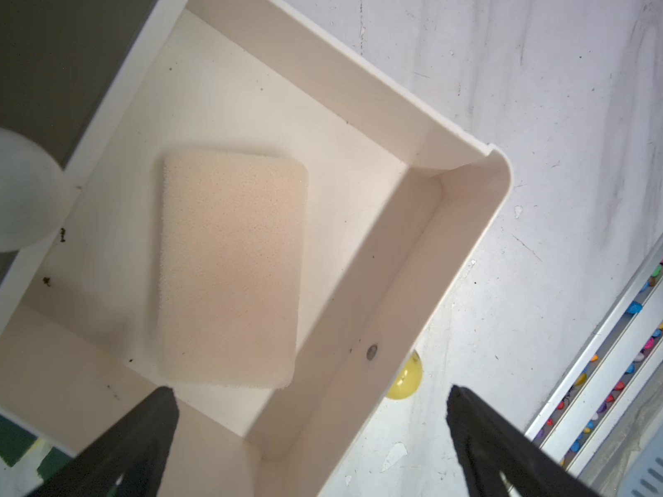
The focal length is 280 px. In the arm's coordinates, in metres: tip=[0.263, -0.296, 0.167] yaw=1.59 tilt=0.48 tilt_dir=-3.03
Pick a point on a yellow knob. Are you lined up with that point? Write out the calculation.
Yellow knob: pixel (405, 383)
Spot straight below the gripper: (321, 334)
Gap right in the picture ≈ 0.044 m
Gap up in the picture ≈ -0.015 m
Picture right, in the arm's axes = (cos(yaw), sin(yaw)) = (cos(1.59), sin(1.59)) = (-0.019, 1.000)
Picture up, in the arm's axes = (-sin(yaw), cos(yaw)) = (-1.000, -0.019)
Move = gap right × picture right + gap up × picture up = 0.044 × (-0.019, 1.000) + (-0.015) × (-1.000, -0.019) = (0.014, 0.044) m
Goal = tip + move = (0.263, -0.296) + (0.014, 0.044) = (0.277, -0.252) m
Length of the move = √(0.014² + 0.044²) = 0.046 m
Lined up (within 0.02 m)? 0.046 ≥ 0.02, so no
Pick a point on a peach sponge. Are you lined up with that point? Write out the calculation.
Peach sponge: pixel (230, 266)
Spot straight below the gripper: (321, 334)
Gap right in the picture ≈ -0.044 m
Gap up in the picture ≈ 0.041 m
Picture right, in the arm's axes = (cos(yaw), sin(yaw)) = (cos(1.59), sin(1.59)) = (-0.019, 1.000)
Picture up, in the arm's axes = (-sin(yaw), cos(yaw)) = (-1.000, -0.019)
Move = gap right × picture right + gap up × picture up = -0.044 × (-0.019, 1.000) + 0.041 × (-1.000, -0.019) = (-0.040, -0.045) m
Goal = tip + move = (0.263, -0.296) + (-0.040, -0.045) = (0.223, -0.341) m
Length of the move = √((-0.040)² + (-0.045)²) = 0.060 m
Lined up (within 0.02 m)? 0.060 ≥ 0.02, so no
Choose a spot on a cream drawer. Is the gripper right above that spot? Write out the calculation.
Cream drawer: pixel (461, 206)
Spot straight below the gripper: (321, 334)
Gap right in the picture ≈ 0.071 m
Gap up in the picture ≈ 0.069 m
Picture right, in the arm's axes = (cos(yaw), sin(yaw)) = (cos(1.59), sin(1.59)) = (-0.019, 1.000)
Picture up, in the arm's axes = (-sin(yaw), cos(yaw)) = (-1.000, -0.019)
Move = gap right × picture right + gap up × picture up = 0.071 × (-0.019, 1.000) + 0.069 × (-1.000, -0.019) = (-0.070, 0.070) m
Goal = tip + move = (0.263, -0.296) + (-0.070, 0.070) = (0.193, -0.226) m
Length of the move = √((-0.070)² + 0.070²) = 0.099 m
Lined up (within 0.02 m)? 0.099 ≥ 0.02, so no
